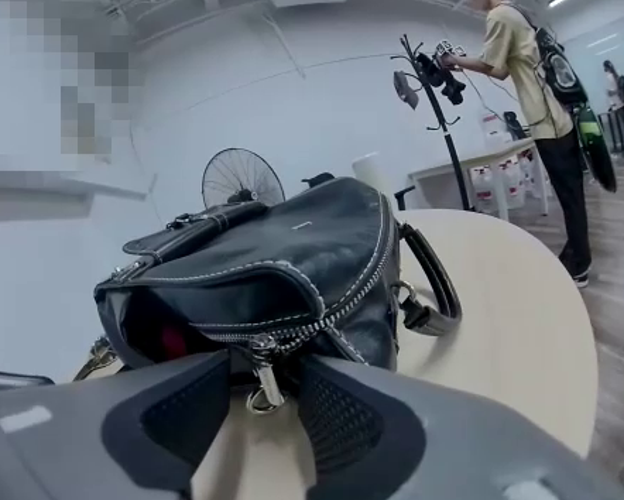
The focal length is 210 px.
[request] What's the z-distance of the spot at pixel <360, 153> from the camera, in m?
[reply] 1.940 metres
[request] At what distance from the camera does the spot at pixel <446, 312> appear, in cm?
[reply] 17.3 centimetres
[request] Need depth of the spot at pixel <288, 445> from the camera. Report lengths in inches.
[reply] 4.2 inches
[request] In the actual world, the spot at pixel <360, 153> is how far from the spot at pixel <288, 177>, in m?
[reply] 0.736 metres
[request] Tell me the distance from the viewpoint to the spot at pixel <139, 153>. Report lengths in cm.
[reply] 142.7 centimetres
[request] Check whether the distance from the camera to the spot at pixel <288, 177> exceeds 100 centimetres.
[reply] yes
